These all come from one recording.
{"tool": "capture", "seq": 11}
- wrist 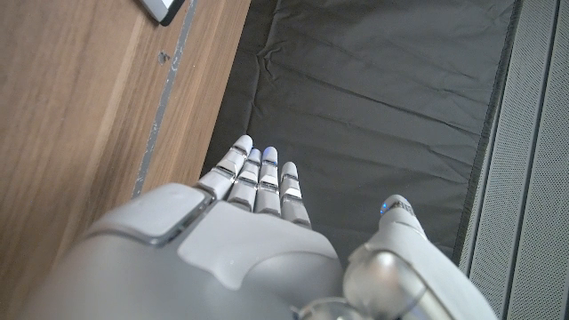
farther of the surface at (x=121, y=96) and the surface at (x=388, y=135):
surface at (x=388, y=135)
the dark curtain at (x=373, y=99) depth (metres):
0.600
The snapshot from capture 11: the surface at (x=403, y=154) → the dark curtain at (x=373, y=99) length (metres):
0.185
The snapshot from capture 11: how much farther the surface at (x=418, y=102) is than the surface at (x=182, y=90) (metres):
0.320
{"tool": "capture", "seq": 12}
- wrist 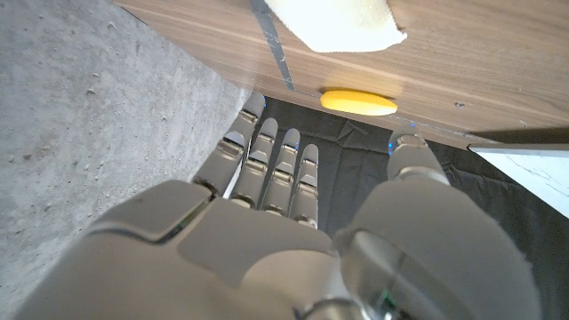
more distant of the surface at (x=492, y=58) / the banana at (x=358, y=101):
banana at (x=358, y=101)
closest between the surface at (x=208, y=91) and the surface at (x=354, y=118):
surface at (x=208, y=91)
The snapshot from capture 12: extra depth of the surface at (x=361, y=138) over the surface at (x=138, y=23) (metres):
0.465
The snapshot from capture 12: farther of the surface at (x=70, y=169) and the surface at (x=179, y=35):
surface at (x=179, y=35)
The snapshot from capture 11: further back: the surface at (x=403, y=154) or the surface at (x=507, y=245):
surface at (x=507, y=245)
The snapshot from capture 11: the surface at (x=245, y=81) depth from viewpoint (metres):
0.542
